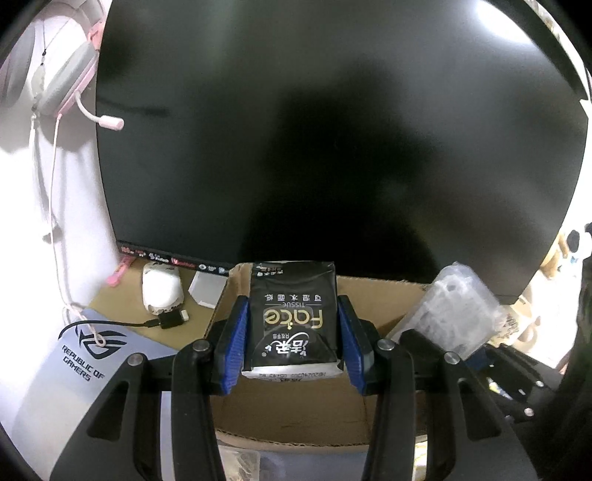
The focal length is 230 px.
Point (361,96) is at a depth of 13 centimeters.
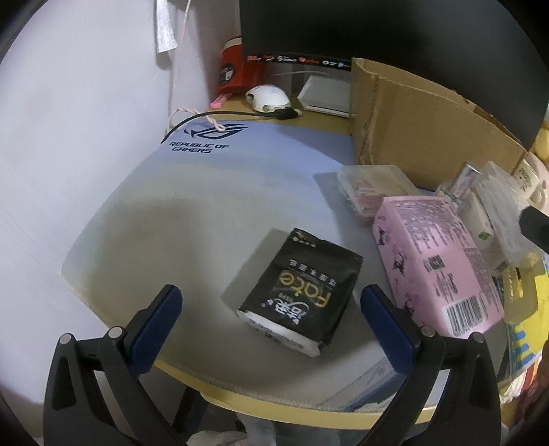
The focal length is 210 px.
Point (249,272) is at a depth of 13 centimeters.
